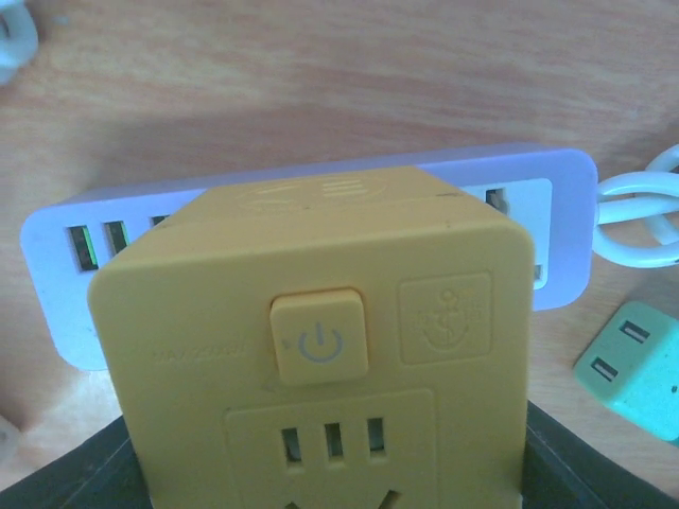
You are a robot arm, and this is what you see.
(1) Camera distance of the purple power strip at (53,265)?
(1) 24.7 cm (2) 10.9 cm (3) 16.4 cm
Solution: 2
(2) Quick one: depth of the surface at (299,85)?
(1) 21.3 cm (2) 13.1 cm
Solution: 2
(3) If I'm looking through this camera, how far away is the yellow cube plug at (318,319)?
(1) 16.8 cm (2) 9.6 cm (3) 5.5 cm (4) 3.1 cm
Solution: 3
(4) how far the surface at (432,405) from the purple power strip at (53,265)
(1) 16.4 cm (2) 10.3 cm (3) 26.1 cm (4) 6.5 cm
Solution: 2
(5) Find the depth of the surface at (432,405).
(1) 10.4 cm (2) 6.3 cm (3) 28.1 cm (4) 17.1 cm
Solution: 2
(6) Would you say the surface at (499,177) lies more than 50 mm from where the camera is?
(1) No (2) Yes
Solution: 2
